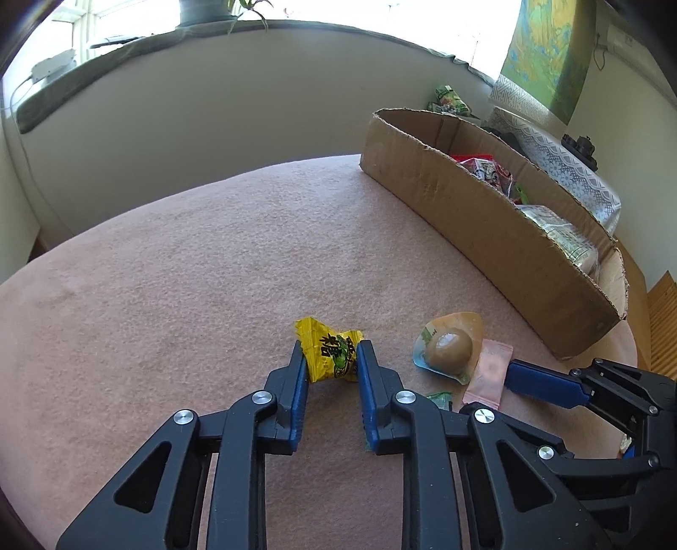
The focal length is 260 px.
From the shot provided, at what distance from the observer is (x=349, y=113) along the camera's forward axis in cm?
60.6

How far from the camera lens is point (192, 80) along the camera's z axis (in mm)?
348

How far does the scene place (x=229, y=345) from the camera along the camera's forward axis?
4.82 inches

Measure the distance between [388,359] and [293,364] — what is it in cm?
5.4

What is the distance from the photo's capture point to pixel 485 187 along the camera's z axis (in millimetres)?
134

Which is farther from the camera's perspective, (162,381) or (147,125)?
(147,125)

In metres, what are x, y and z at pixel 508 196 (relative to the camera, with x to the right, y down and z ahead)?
(0.183, -0.089, 0.217)

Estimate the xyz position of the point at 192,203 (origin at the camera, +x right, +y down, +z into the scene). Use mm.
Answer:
(-116, -64, 185)

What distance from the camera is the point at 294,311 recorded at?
5.50 inches

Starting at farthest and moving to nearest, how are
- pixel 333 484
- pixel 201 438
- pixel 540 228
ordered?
pixel 540 228, pixel 333 484, pixel 201 438

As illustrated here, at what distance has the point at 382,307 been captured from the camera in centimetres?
14.7

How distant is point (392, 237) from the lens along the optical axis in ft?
0.606

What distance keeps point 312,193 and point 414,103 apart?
2.392ft

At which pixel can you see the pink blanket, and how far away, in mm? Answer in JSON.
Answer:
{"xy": [190, 275], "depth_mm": 144}

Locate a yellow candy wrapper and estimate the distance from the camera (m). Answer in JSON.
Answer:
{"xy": [328, 351], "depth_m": 0.106}

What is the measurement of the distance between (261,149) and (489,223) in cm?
58.5

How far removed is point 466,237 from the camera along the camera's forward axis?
0.171 meters

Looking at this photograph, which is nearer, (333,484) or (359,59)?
(333,484)

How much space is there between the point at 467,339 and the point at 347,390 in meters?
0.069
